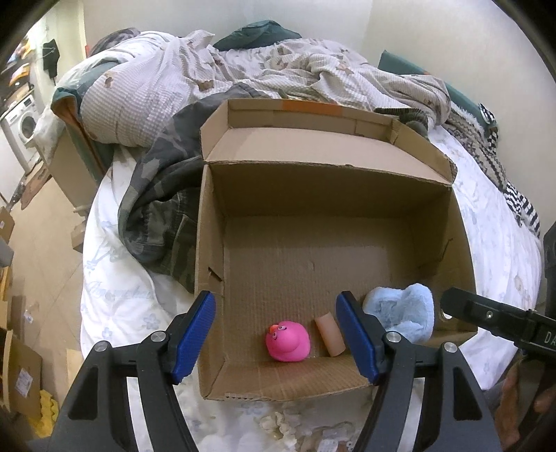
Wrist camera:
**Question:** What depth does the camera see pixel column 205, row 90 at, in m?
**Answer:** The camera is 0.370 meters from pixel column 205, row 90.

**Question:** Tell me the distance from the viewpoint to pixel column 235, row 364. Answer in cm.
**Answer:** Pixel column 235, row 364 sits about 19.8 centimeters away.

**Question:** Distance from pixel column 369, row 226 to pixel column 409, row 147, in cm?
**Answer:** They're about 15.3 centimeters apart.

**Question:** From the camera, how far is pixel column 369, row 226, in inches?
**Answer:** The depth is 10.9 inches.

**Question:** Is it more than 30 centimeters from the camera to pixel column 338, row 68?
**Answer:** yes

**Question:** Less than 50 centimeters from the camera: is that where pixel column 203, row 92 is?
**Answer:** yes

